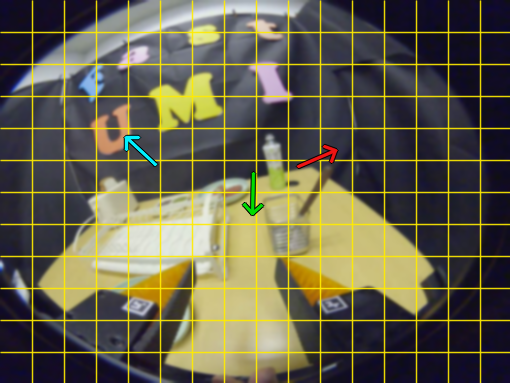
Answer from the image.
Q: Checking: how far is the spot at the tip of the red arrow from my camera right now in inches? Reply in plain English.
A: The distance from the camera to the spot at the tip of the red arrow comes out to 34.0 inches.
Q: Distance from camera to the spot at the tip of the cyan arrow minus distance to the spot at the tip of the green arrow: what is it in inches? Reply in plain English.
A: From the viewpoint, the spot at the tip of the cyan arrow is farther than the spot at the tip of the green arrow by approximately 8.8 inches.
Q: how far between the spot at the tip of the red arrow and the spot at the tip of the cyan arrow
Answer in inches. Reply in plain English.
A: The direct distance between the spot at the tip of the red arrow and the spot at the tip of the cyan arrow works out to 46.3 inches.
